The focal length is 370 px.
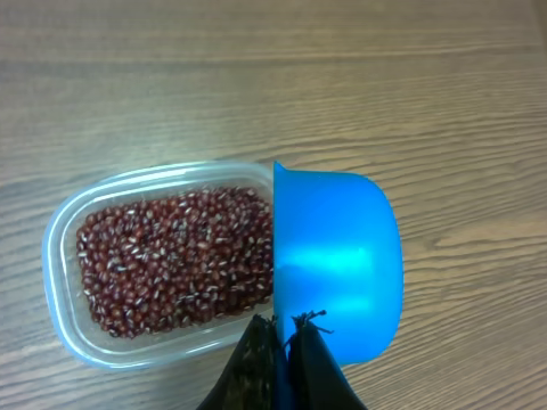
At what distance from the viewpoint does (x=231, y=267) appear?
0.265 m

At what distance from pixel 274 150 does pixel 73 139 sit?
0.534ft

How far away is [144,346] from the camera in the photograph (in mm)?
231

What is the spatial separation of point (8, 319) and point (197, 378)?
5.54 inches

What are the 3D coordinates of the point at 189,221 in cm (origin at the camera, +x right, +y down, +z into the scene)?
(-5.9, 1.2, 26.5)

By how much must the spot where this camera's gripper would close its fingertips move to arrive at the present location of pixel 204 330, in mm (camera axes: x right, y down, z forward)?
(-49, 48, 149)

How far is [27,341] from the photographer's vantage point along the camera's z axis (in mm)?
268

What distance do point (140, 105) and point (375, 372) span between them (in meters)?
0.314

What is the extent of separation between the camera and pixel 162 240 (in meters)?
0.256

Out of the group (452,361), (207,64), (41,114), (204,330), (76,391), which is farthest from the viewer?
(452,361)

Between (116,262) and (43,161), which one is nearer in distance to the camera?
(116,262)

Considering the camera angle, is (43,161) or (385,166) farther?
(385,166)

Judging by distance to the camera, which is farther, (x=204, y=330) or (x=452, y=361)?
(x=452, y=361)

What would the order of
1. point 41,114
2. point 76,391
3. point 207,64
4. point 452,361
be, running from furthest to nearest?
1. point 452,361
2. point 207,64
3. point 41,114
4. point 76,391

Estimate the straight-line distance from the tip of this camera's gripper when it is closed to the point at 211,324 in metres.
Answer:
0.171

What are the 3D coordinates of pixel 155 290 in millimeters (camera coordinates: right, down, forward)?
(-78, 57, 248)

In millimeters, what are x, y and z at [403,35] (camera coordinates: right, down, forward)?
(145, -188, 401)

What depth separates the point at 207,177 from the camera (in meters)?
0.248

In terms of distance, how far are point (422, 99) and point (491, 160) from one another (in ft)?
0.359

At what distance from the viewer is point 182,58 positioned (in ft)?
1.077

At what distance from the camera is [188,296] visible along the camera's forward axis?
0.829 feet

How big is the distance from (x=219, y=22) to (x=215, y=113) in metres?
0.089

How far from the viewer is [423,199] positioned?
14.79 inches

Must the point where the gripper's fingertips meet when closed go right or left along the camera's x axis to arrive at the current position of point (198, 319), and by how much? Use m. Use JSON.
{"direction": "left", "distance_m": 0.055}

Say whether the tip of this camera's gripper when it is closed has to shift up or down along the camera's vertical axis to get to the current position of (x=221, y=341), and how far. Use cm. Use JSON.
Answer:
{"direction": "down", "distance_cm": 5.2}

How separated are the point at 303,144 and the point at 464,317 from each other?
242 mm

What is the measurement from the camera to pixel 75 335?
0.214 meters
